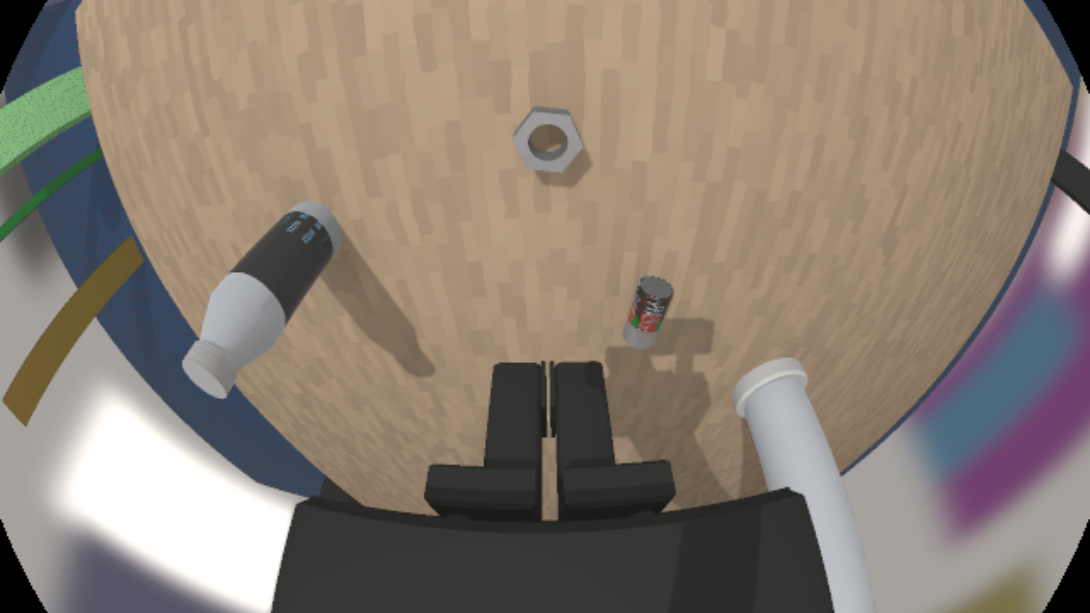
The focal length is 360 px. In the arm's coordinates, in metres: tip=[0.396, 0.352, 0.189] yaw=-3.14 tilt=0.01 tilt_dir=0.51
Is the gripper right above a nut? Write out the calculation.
Nut: at (547, 157)
Going straight down, the gripper lands at: (547, 192)
Offset right in the image: about 0.000 m
Offset up in the image: about 0.026 m
Image right, in the arm's axes = (cos(yaw), sin(yaw)) = (cos(-3.14), sin(-3.14)) = (-1.000, -0.002)
Image up, in the arm's axes = (-sin(yaw), cos(yaw)) = (0.002, -1.000)
Move = offset right * image right + offset up * image up = 0.000 * (-1.000, -0.002) + 0.026 * (0.002, -1.000) = (0.000, -0.026) m
Target = tip + move = (0.396, 0.352) + (0.000, -0.026) = (0.396, 0.326) m
Length of the move = sqrt(0.000^2 + (-0.026)^2) = 0.026 m
Lined up (within 0.02 m)? 0.026 >= 0.02, so no
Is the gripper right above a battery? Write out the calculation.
Battery: at (648, 312)
Going straight down, the gripper lands at: (547, 192)
Offset right in the image: about 0.068 m
Offset up in the image: about -0.076 m
Image right, in the arm's axes = (cos(yaw), sin(yaw)) = (cos(-3.14), sin(-3.14)) = (-1.000, -0.002)
Image up, in the arm's axes = (-sin(yaw), cos(yaw)) = (0.002, -1.000)
Move = offset right * image right + offset up * image up = 0.068 * (-1.000, -0.002) + (-0.076) * (0.002, -1.000) = (-0.068, 0.076) m
Target = tip + move = (0.396, 0.352) + (-0.068, 0.076) = (0.328, 0.428) m
Length of the move = sqrt((-0.068)^2 + 0.076^2) = 0.102 m
Lined up (within 0.02 m)? 0.102 >= 0.02, so no
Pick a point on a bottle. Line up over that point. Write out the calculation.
Bottle: at (261, 295)
Going straight down, the gripper lands at: (547, 192)
Offset right in the image: about -0.149 m
Offset up in the image: about -0.005 m
Image right, in the arm's axes = (cos(yaw), sin(yaw)) = (cos(-3.14), sin(-3.14)) = (-1.000, -0.002)
Image up, in the arm's axes = (-sin(yaw), cos(yaw)) = (0.002, -1.000)
Move = offset right * image right + offset up * image up = -0.149 * (-1.000, -0.002) + (-0.005) * (0.002, -1.000) = (0.149, 0.005) m
Target = tip + move = (0.396, 0.352) + (0.149, 0.005) = (0.545, 0.357) m
Length of the move = sqrt(0.149^2 + 0.005^2) = 0.149 m
Lined up to begin with (within 0.02 m)? 0.149 >= 0.02, so no
